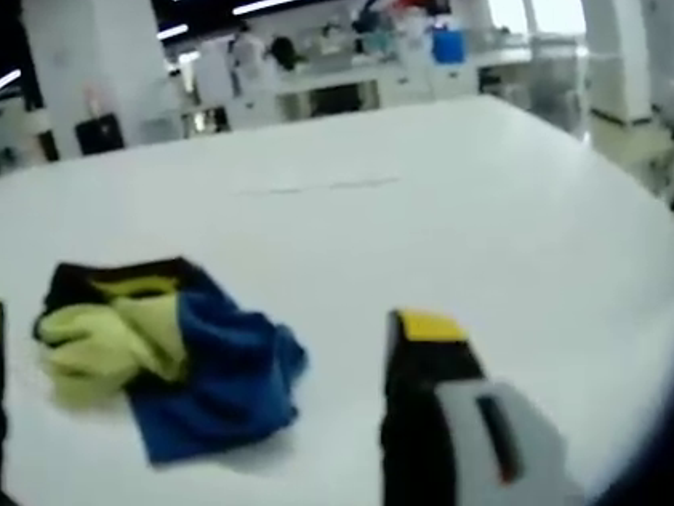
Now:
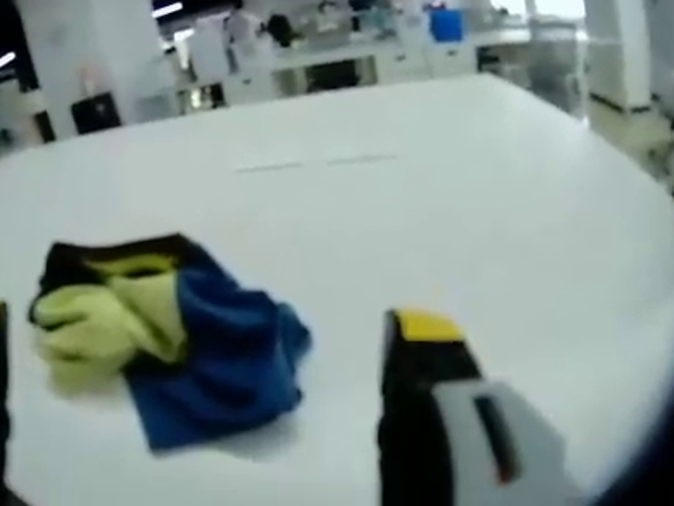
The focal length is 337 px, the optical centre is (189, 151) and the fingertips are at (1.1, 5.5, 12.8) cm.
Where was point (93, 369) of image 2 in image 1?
[96, 385]
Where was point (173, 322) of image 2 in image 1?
[175, 342]
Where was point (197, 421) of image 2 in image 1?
[196, 437]
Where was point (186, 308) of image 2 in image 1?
[187, 328]
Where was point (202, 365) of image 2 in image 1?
[202, 383]
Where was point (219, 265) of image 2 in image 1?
[219, 288]
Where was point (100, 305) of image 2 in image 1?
[103, 323]
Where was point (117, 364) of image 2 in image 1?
[120, 381]
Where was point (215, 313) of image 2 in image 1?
[215, 333]
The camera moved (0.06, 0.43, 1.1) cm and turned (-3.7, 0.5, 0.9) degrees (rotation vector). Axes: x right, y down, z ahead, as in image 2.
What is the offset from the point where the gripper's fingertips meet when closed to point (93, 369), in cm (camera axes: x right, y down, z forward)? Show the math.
In image 1: (96, 385)
Lens distortion: too large to triangulate
Estimated depth ≈ 21.5 cm
Right of the camera ≈ -7.5 cm
Down from the camera ≈ 16.9 cm
Offset = (right, down, depth) - fingertips = (-7.5, 16.9, 21.5) - (1.1, 5.5, 12.8) = (-8.6, 11.4, 8.7) cm
If I closed now, would that point be between the fingertips? no
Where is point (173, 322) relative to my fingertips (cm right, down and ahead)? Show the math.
In image 1: (175, 342)
Lens distortion: too large to triangulate
Estimated depth ≈ 21.5 cm
Right of the camera ≈ -1.1 cm
Down from the camera ≈ 12.0 cm
Offset = (right, down, depth) - fingertips = (-1.1, 12.0, 21.5) - (1.1, 5.5, 12.8) = (-2.2, 6.5, 8.7) cm
If I closed now, would that point be between the fingertips? no
